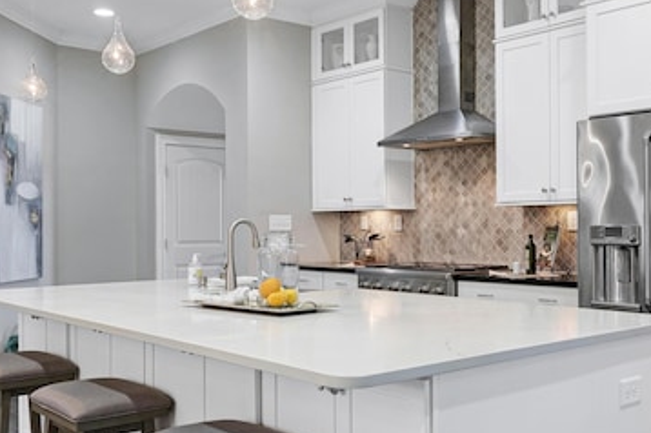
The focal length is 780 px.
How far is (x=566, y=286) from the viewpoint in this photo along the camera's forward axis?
13.8 ft

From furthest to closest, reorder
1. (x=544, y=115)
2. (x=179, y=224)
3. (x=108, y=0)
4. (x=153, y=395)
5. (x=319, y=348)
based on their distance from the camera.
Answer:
1. (x=179, y=224)
2. (x=108, y=0)
3. (x=544, y=115)
4. (x=153, y=395)
5. (x=319, y=348)

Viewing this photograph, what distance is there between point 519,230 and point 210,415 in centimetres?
320

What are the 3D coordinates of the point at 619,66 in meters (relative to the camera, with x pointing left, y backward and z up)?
(-1.47, -3.89, 0.75)

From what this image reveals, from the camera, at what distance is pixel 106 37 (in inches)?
275

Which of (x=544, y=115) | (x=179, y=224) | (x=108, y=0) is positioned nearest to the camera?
(x=544, y=115)

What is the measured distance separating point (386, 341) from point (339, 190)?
4042mm

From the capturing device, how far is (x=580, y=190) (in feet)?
12.9

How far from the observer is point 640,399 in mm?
2350

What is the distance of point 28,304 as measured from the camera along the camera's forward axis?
3.25m

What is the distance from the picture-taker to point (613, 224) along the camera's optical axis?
3798 mm

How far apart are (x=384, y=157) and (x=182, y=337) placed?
3751 mm

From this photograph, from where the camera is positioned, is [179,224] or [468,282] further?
[179,224]

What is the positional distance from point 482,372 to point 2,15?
537cm

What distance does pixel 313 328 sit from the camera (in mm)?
2352

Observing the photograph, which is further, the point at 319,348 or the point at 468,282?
the point at 468,282

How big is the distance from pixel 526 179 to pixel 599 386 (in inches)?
106

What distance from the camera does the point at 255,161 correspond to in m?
5.99

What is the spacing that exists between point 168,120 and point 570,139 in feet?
13.4

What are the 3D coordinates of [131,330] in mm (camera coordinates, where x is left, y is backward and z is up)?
(587, -2383, -346)

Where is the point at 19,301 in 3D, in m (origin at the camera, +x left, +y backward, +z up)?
(1.32, -3.39, -0.36)

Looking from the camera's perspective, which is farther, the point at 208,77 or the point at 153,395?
the point at 208,77

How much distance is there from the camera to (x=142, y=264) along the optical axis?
24.6ft
